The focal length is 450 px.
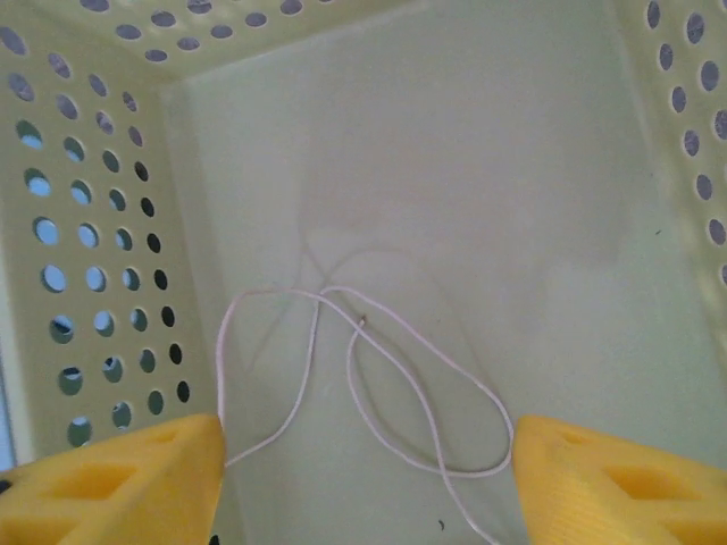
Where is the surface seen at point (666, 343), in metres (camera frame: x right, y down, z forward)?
(0.106, 0.027, 0.157)

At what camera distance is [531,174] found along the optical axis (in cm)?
16.8

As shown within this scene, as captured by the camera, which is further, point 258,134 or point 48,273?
point 258,134

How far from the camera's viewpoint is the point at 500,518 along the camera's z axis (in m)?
0.166

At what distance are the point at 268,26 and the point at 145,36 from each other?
0.046m

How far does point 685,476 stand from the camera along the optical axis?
0.066 metres

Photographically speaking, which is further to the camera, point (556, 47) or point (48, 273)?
point (556, 47)

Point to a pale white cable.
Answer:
(354, 341)

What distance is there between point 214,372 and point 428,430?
0.092 meters

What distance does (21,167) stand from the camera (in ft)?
0.414

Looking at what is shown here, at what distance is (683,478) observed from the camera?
0.066m

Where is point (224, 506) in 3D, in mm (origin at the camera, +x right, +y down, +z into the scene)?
(-58, 95, 176)

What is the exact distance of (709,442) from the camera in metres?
0.154

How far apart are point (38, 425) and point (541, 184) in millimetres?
176

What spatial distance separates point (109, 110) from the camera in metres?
0.165

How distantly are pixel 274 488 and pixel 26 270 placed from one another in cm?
12.3

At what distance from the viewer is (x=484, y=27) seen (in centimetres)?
17.3

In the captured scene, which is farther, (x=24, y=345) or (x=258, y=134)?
(x=258, y=134)
